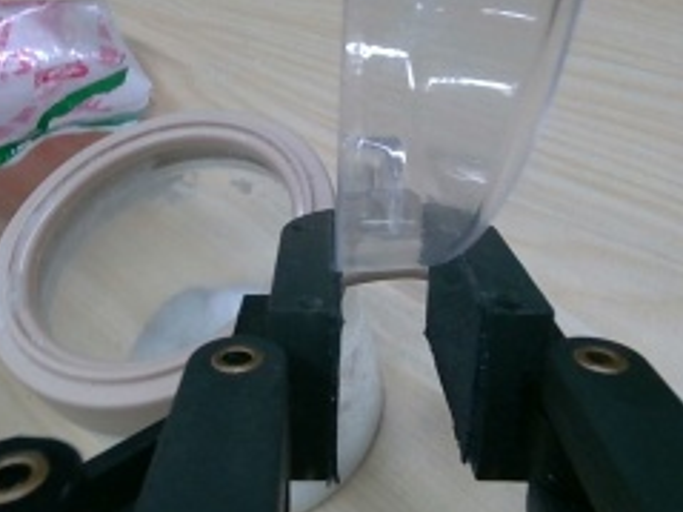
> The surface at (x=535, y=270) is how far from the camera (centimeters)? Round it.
22 centimeters
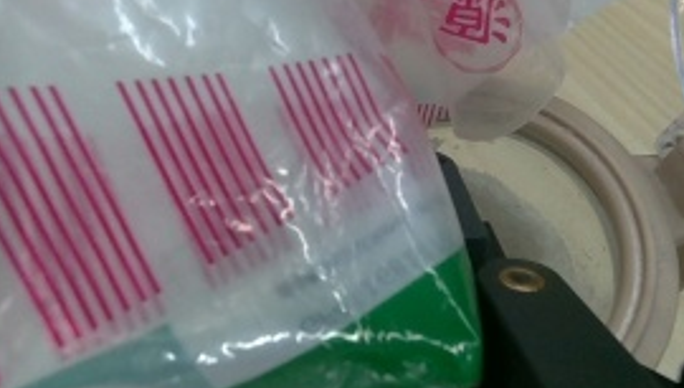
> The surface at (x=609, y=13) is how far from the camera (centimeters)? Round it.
25 centimeters
